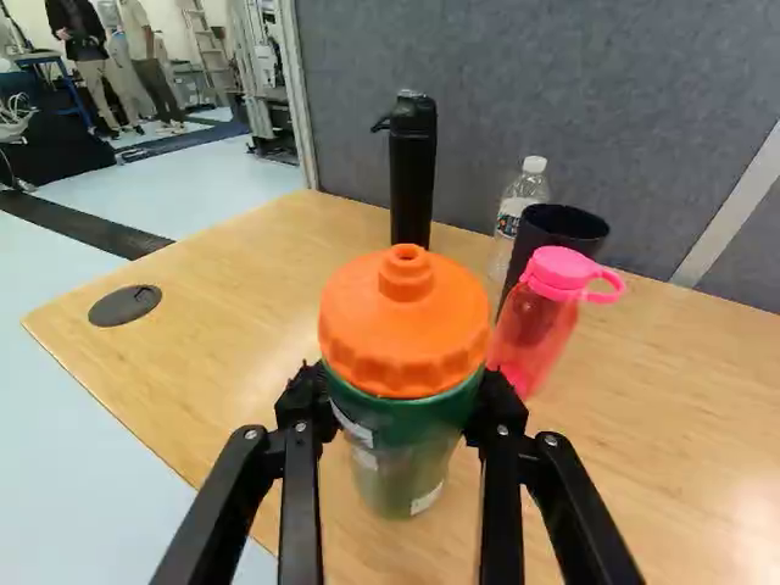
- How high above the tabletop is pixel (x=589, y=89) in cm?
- 25.9cm.
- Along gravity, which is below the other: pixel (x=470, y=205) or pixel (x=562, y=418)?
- Pixel (x=562, y=418).
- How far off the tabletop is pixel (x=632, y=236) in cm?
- 5.4cm.
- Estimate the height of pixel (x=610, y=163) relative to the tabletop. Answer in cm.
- 16.4cm.
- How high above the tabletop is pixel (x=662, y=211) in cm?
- 10.6cm.
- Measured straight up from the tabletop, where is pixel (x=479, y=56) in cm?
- 28.9cm.
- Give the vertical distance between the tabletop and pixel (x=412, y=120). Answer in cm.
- 22.1cm.
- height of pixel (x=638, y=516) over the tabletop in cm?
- 0.0cm.
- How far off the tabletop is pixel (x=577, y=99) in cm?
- 24.5cm.
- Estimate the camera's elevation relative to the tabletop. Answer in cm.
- 29.9cm.
